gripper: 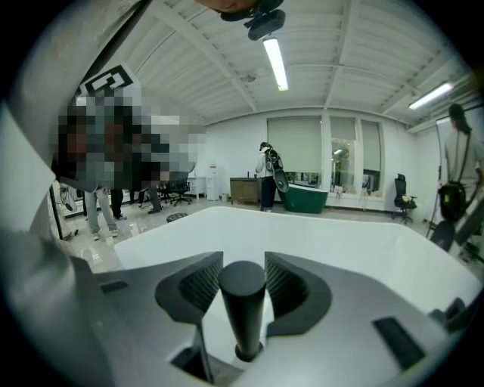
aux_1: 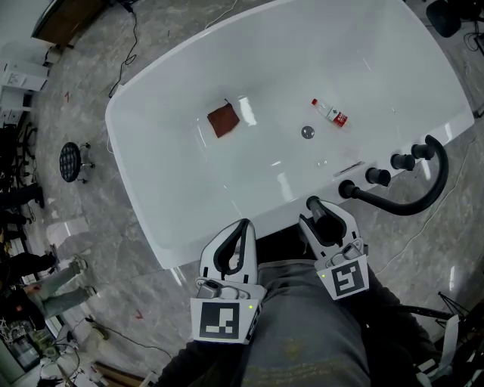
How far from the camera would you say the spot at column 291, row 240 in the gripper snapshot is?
approx. 0.64 metres

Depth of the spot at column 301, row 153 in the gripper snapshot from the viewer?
approx. 2.81 metres

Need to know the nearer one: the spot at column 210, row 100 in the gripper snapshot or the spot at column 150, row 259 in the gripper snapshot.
the spot at column 150, row 259 in the gripper snapshot

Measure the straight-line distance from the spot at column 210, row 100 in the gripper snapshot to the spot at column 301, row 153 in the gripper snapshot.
approx. 2.81 metres

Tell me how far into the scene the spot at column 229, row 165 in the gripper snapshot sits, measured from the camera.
approx. 3.60 metres

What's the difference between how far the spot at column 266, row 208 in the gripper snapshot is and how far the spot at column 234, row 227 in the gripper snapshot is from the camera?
approx. 1.55 metres

